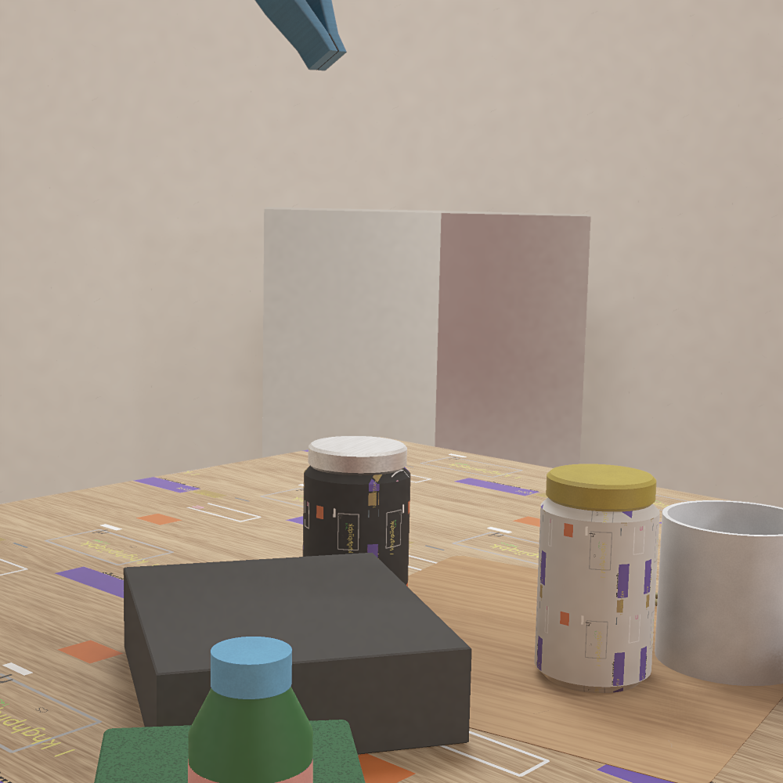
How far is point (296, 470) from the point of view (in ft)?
4.216

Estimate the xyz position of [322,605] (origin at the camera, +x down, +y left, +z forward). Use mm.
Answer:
(117, 38, 685)

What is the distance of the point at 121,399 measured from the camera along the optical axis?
10.484 feet

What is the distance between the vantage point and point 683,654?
28.86 inches

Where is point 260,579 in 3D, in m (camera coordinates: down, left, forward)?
(0.110, 0.077, 0.732)

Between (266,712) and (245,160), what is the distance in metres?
2.787

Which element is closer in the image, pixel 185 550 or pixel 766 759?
pixel 766 759

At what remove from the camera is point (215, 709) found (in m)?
0.454

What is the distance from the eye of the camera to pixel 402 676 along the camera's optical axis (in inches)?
24.26

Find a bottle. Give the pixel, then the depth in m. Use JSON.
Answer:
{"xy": [250, 718], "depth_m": 0.449}

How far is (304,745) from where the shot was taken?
1.503ft

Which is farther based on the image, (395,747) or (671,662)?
(671,662)

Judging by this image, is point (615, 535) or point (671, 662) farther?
point (671, 662)

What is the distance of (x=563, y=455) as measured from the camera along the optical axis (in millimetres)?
2635

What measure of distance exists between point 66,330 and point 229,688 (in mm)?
2827

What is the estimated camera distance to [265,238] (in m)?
2.560

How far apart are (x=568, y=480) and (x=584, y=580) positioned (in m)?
0.056

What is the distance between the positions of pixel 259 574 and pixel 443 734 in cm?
16.7
